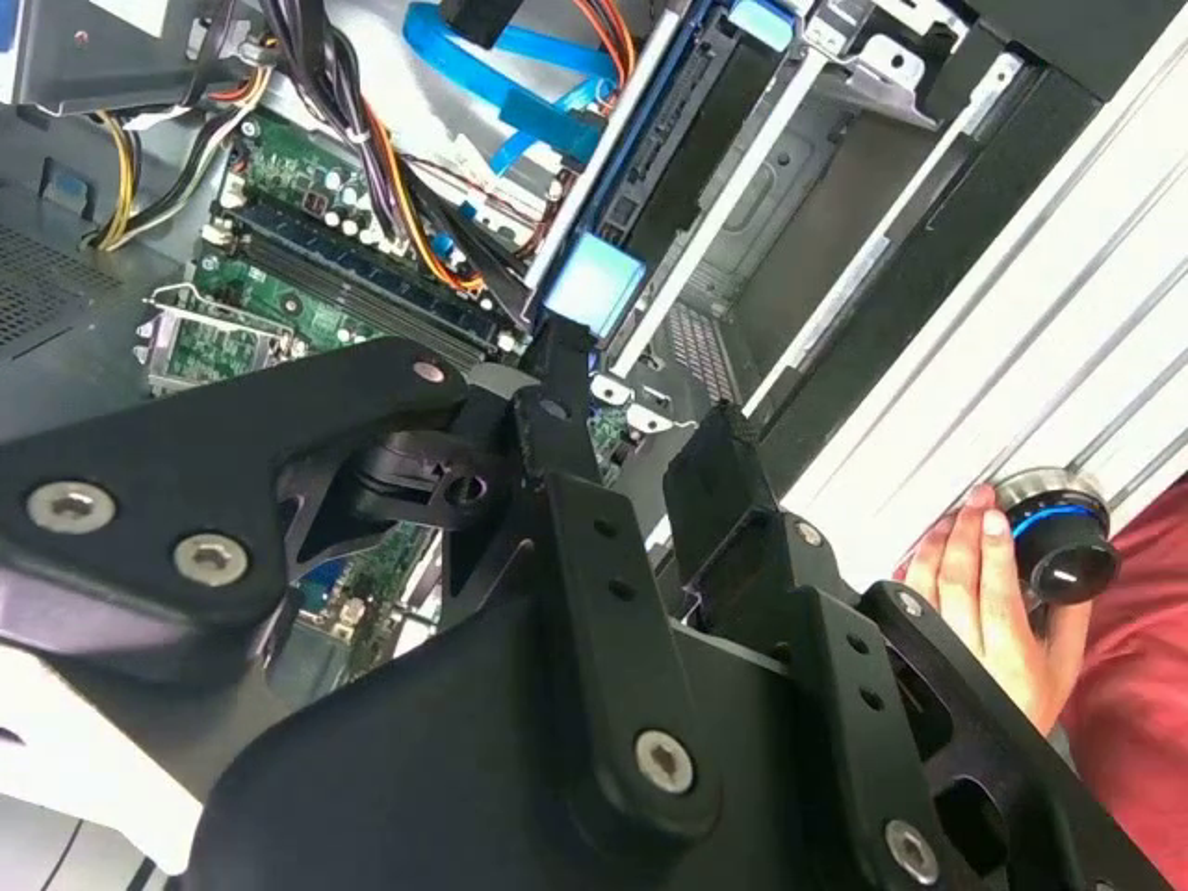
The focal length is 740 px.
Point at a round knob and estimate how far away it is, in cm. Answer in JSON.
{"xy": [1047, 528], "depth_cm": 40.8}
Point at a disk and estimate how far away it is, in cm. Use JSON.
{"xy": [594, 281], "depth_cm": 22.4}
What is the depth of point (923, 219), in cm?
19.7
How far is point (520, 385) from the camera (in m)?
0.13
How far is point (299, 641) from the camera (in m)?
0.43
